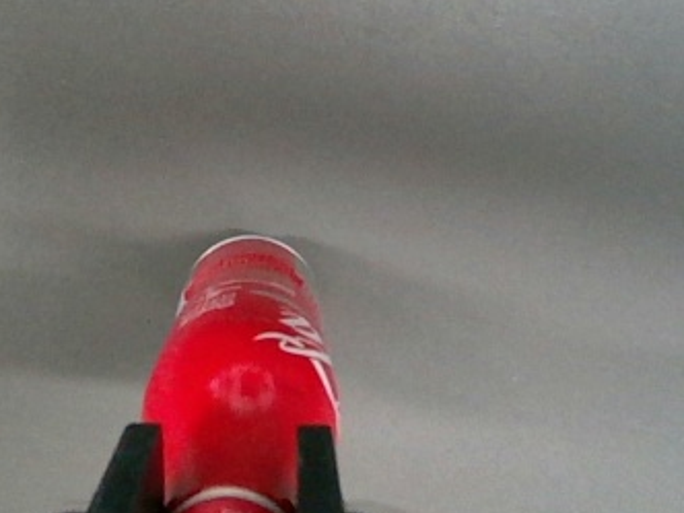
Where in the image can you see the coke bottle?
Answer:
(x=244, y=357)
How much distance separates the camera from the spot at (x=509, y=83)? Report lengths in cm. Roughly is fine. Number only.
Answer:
32
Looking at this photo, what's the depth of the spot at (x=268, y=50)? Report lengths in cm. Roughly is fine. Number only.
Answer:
30
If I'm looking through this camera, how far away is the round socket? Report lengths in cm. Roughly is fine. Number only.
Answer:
not in view
